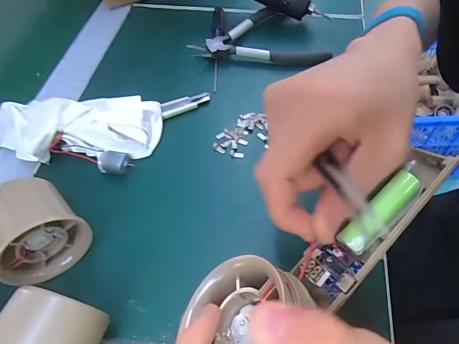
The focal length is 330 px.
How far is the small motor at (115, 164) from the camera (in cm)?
28.7
